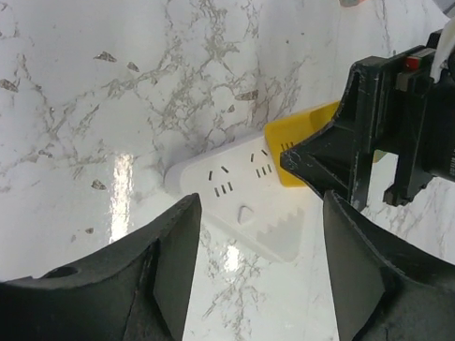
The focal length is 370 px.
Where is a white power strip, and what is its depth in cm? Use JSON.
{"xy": [245, 200], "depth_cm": 30.2}
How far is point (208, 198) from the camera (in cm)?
28.3
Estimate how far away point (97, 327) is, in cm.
6.0
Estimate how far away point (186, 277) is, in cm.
12.4
